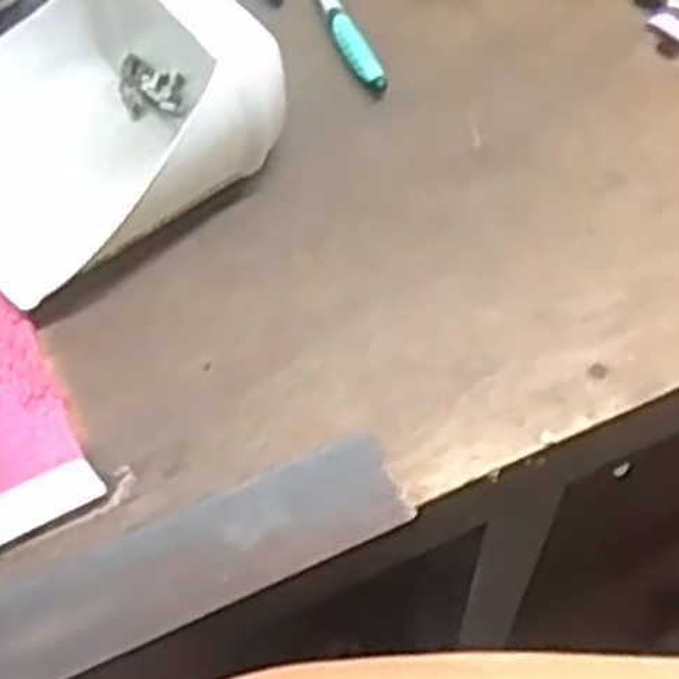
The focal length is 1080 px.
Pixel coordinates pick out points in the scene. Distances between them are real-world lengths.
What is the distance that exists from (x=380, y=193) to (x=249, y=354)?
114 mm

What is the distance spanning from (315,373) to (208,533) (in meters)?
0.097

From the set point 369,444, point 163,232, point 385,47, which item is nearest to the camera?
point 369,444

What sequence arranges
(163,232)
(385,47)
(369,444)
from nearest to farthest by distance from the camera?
(369,444) → (163,232) → (385,47)

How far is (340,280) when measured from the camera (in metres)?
0.549

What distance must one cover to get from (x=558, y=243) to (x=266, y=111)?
16.3cm

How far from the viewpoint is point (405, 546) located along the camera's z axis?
1.661ft

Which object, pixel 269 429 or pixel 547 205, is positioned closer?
pixel 269 429

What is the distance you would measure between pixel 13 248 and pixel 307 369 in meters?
0.162

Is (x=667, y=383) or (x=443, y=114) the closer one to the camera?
(x=667, y=383)

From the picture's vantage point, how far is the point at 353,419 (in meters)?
0.511

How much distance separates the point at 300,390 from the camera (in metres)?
0.522

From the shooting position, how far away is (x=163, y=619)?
1.499 ft

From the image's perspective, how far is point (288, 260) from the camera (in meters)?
0.552

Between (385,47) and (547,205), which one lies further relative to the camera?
(385,47)

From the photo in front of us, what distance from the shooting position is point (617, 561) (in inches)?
42.46

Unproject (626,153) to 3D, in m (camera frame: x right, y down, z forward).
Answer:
(0.154, -0.100, 0.588)

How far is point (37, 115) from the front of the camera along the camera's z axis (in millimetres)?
588

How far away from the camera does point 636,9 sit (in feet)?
2.152

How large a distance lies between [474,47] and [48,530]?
1.185ft

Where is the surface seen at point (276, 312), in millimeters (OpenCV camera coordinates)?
(-32, -13, 540)

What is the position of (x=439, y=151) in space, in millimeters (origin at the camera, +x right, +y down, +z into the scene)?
(54, -102, 586)

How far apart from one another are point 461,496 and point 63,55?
1.088ft
